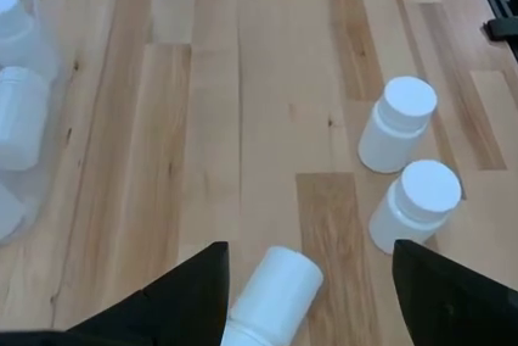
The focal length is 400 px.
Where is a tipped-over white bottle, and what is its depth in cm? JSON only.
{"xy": [272, 303], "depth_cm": 22.3}
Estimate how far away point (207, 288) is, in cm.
8.1
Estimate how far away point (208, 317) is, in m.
0.083
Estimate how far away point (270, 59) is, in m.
0.370
